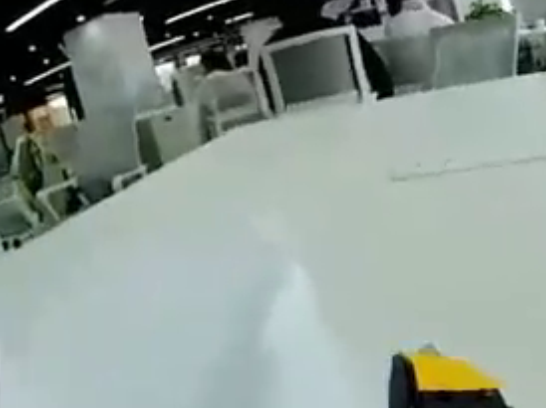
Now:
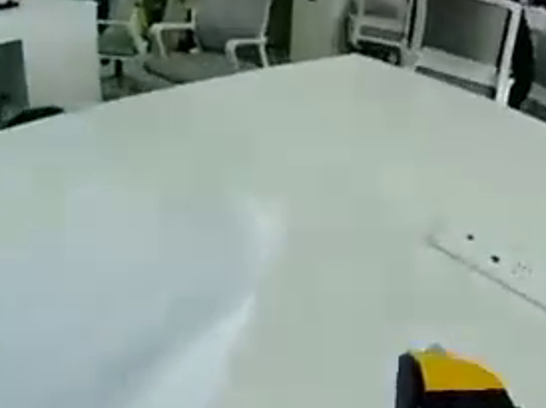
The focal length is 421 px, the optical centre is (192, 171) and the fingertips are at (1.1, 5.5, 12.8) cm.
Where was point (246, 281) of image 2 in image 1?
[280, 258]
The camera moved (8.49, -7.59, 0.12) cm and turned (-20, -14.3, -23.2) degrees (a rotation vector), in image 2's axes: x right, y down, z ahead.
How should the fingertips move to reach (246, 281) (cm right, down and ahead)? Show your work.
Same point in image 1: (280, 258)
Lens distortion: small
Without the rotation = (280, 258) rotated by (20, 14.3, 23.2) degrees = (377, 165)
Disparity in x = 377 - 246 = 131 px
Pixels from centre = 377 - 192 = 185 px
Depth = (focal length × move right - pixels from centre × move ahead) / disparity = (421 × 8.49 - 185 × 0.12) / 131 = (3574.29 - 22.2) / 131 = 3552.09 / 131 = 27.1 cm
Right of the camera ≈ 3.6 cm
Down from the camera ≈ 7.3 cm
Offset = (right, down, depth) - fingertips = (3.6, 7.3, 27.1) - (1.1, 5.5, 12.8) = (2.5, 1.8, 14.3) cm
Between the fingers? no
